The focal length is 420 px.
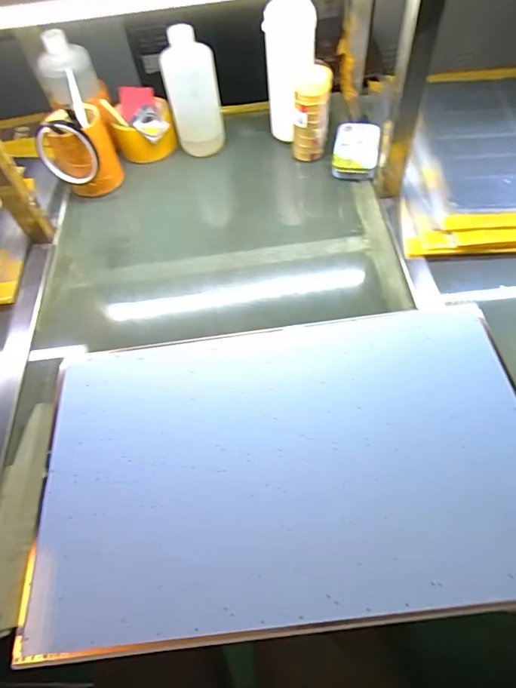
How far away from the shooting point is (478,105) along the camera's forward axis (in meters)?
0.69

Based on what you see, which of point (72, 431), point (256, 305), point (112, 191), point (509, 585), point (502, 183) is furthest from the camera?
point (112, 191)

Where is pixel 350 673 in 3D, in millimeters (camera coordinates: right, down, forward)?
(94, 335, 431)

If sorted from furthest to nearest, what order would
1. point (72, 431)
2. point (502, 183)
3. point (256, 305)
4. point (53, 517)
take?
point (502, 183)
point (256, 305)
point (72, 431)
point (53, 517)

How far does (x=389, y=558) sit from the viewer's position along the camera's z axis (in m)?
0.37

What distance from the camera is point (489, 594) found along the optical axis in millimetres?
350

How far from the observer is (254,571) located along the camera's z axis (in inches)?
14.78

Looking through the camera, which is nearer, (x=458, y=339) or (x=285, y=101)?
(x=458, y=339)

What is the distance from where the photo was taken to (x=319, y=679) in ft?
1.43

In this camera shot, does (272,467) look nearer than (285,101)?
Yes

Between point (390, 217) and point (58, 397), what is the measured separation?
0.48 meters

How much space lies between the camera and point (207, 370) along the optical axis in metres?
0.48

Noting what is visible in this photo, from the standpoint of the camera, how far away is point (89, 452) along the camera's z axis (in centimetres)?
44.0

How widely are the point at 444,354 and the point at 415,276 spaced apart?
113 millimetres

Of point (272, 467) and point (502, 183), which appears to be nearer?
point (272, 467)

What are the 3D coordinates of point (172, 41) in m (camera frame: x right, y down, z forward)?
(-0.114, -0.402, 0.563)

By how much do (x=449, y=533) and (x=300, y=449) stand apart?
150 millimetres

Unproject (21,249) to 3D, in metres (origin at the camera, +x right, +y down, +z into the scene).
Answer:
(-0.329, -0.132, 0.590)

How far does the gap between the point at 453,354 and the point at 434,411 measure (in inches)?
2.90

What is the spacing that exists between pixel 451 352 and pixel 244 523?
28.6 cm

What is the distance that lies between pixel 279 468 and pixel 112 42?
2.166 ft

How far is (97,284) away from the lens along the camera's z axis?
1.855ft

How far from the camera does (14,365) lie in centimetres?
49.7
